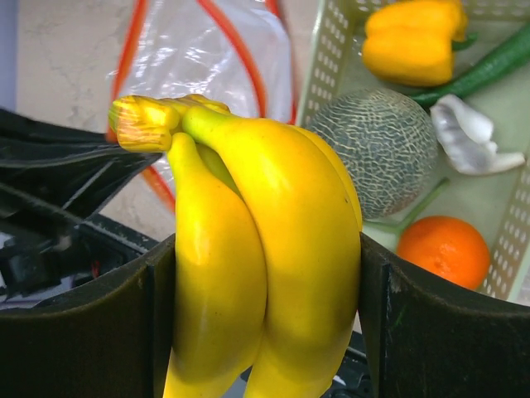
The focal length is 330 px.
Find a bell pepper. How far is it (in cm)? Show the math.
Position in the image: (411, 35)
Opposite edges: (363, 43), (452, 43)
Size in pixels = 452 - 363 = 89 px
Actual size: about 7.4 cm
Depth = focal length * actual size / size in pixels = 330 * 7.4 / 89 = 27.4 cm
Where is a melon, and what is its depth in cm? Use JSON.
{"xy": [379, 132], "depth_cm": 24.4}
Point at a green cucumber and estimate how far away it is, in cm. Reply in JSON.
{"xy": [510, 55], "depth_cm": 26.7}
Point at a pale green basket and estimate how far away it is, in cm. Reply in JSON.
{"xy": [493, 202], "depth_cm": 31.4}
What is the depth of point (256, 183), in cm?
11.2
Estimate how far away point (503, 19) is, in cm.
28.5
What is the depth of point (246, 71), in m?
0.415
